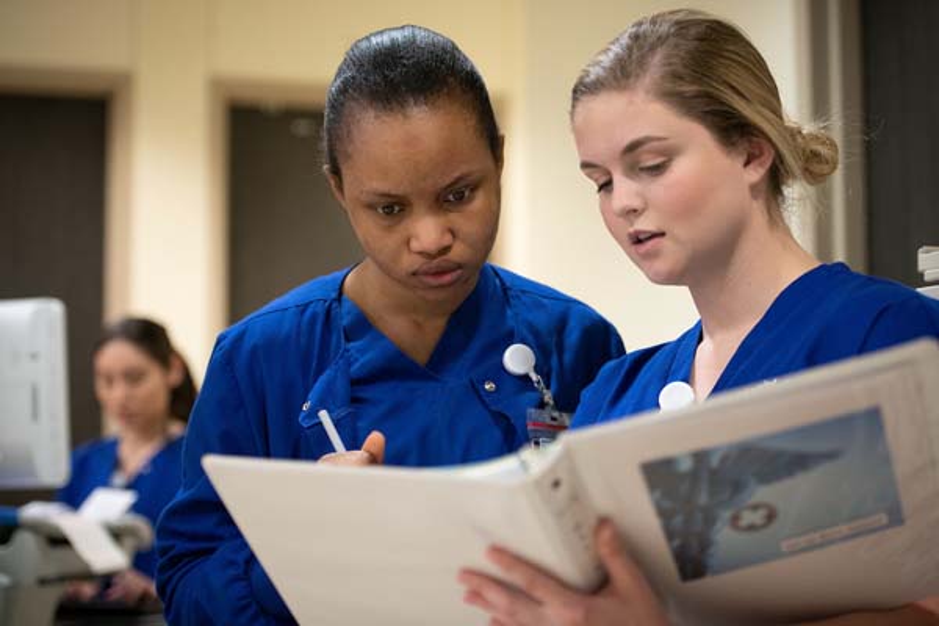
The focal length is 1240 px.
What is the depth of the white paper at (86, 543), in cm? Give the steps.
Edge pixels: (65, 511), (117, 572)
Actual size ≈ 18.4 cm
Apparent size = sqrt((117 - 65)^2 + (572 - 511)^2) = 80 px
Distance = focal length * actual size / apparent size = 1240 * 18.4 / 80 = 285.2 cm
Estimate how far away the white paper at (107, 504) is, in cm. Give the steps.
Edge pixels: (81, 505), (132, 505)
Actual size ≈ 15.9 cm
Apparent size = 132 - 81 = 51 px
Distance = focal length * actual size / apparent size = 1240 * 15.9 / 51 = 386.6 cm
